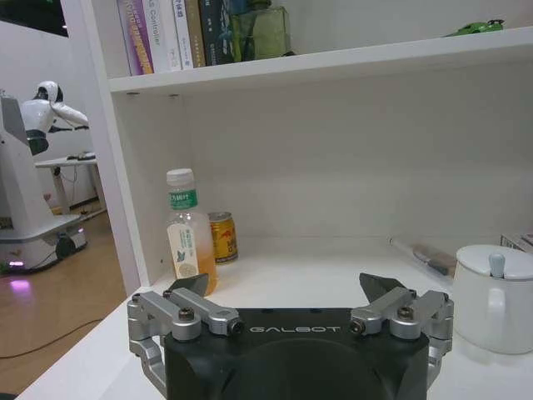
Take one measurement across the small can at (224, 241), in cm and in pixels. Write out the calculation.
Physical size ≈ 9.4 cm
Edge pixels: (220, 213), (227, 261)
Size in the image = √((227 - 220)² + (261 - 213)²) = 49 px
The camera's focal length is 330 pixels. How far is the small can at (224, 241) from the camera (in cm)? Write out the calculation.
Distance = focal length · physical size / size in the image = 330 · 9.4 / 49 = 63.3 cm
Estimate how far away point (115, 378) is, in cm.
36.7
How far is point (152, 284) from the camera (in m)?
0.576
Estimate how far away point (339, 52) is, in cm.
40.0
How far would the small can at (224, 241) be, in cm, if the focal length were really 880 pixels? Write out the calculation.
Distance = focal length · physical size / size in the image = 880 · 9.4 / 49 = 168.8 cm
